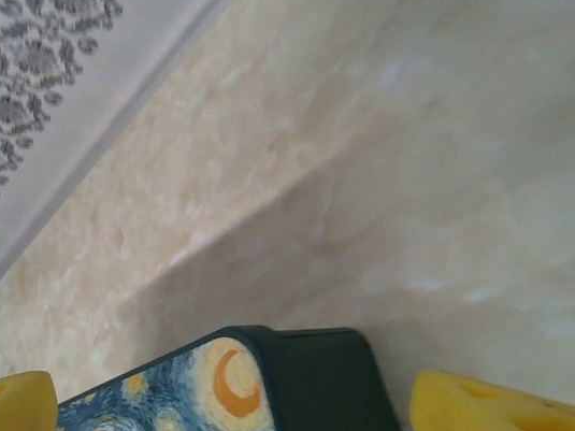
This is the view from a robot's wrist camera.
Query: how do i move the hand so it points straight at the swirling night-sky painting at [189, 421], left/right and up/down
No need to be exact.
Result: Left: 1 centimetre, down: 5 centimetres.
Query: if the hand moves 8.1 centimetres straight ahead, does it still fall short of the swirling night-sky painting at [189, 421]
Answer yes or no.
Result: No.
